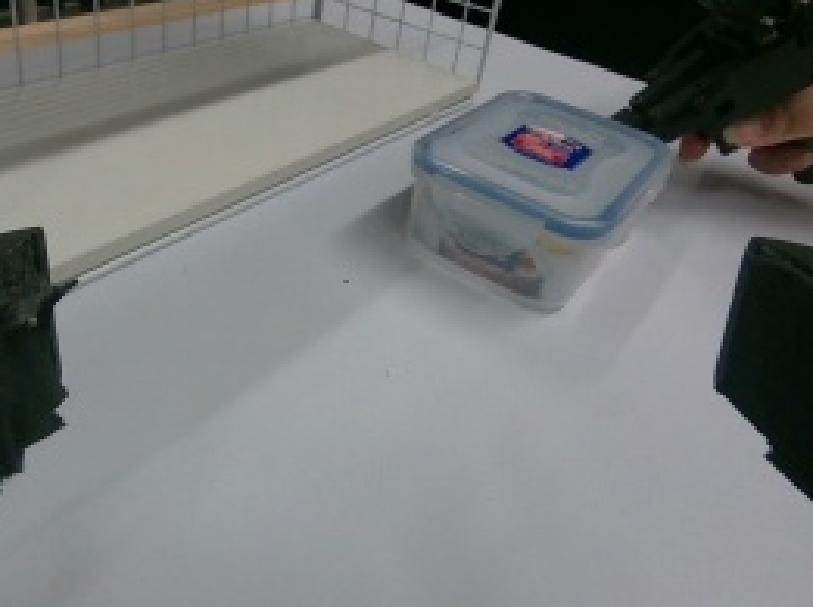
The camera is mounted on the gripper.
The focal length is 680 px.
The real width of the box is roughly 3.7 inches.
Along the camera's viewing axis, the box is 11.4 inches out.
